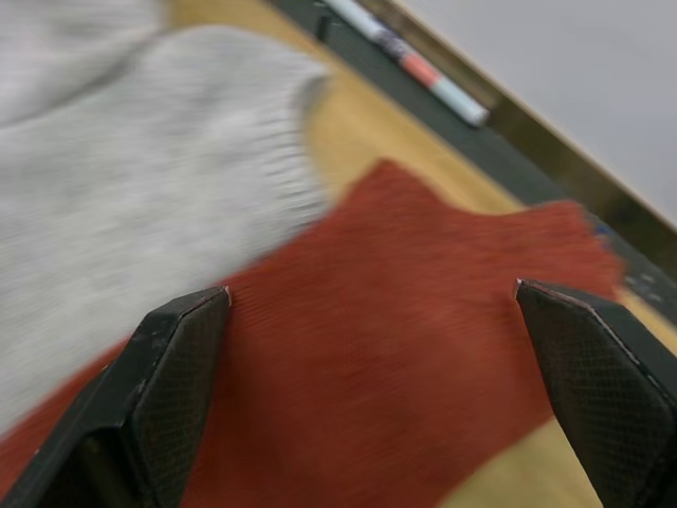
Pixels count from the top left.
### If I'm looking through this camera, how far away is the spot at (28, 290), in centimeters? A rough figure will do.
10

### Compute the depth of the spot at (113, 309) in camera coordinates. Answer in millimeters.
104

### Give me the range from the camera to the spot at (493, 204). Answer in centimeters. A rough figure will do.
15

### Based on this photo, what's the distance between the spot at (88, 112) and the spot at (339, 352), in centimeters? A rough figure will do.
11

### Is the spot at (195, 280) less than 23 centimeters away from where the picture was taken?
Yep

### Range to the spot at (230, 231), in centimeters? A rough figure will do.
12

